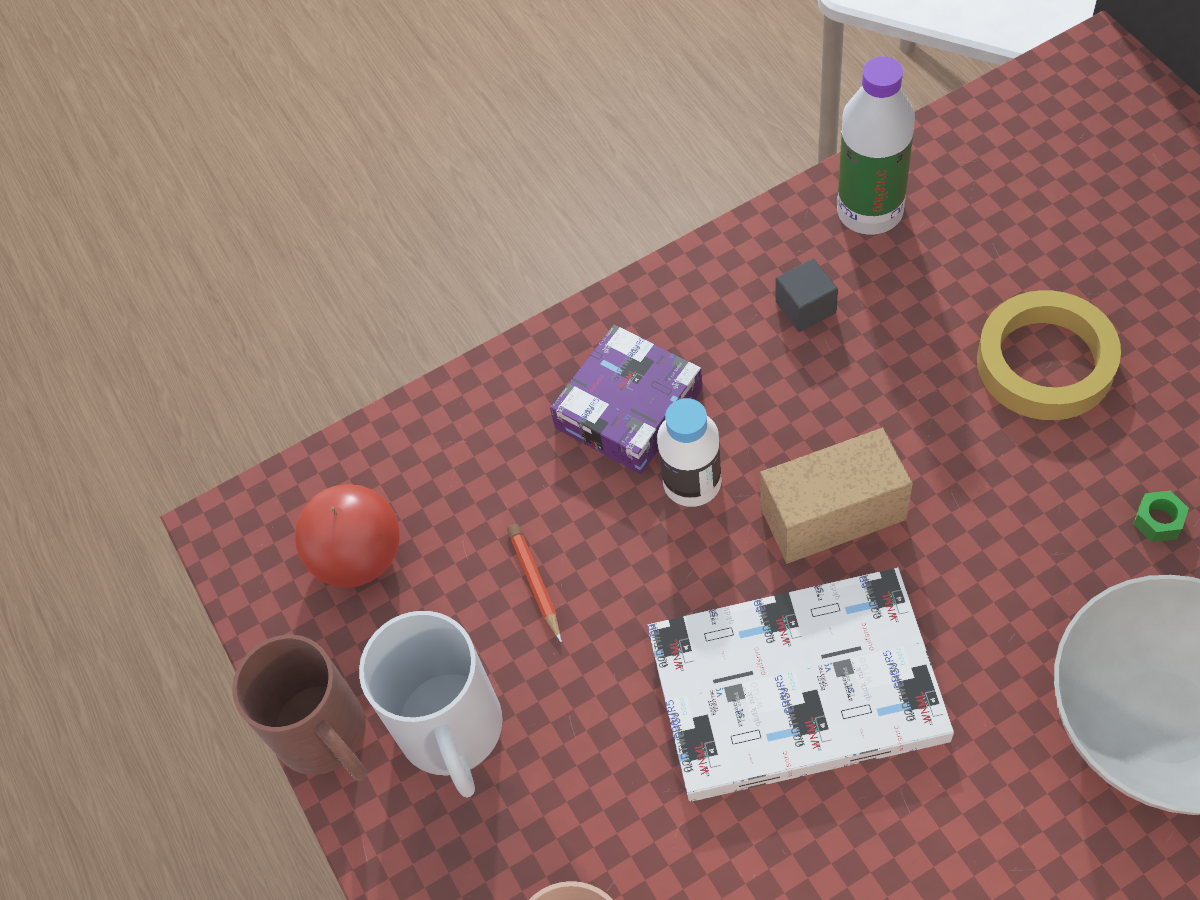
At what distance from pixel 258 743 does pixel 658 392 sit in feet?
3.652

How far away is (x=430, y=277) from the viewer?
7.944 ft

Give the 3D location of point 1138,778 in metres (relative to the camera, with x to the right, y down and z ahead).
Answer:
(0.364, 0.222, 1.014)

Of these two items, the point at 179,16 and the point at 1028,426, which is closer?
the point at 1028,426

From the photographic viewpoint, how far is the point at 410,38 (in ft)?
8.822

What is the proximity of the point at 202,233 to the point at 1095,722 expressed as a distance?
1.869m

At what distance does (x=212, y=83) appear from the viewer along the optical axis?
8.801 ft

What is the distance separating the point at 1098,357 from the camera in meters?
1.174

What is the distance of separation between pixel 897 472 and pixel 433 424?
1.237ft

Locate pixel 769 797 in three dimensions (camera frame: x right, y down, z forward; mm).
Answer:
(118, 242, 1044)

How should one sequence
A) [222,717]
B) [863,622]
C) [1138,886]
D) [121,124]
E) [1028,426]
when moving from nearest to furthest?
[1138,886]
[863,622]
[1028,426]
[222,717]
[121,124]

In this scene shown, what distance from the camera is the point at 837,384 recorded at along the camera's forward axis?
1.203 m

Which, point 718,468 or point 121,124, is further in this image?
point 121,124

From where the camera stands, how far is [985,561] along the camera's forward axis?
111.5cm

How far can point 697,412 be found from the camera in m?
1.088

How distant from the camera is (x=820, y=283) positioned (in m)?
1.209

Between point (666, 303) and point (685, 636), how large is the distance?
1.014ft
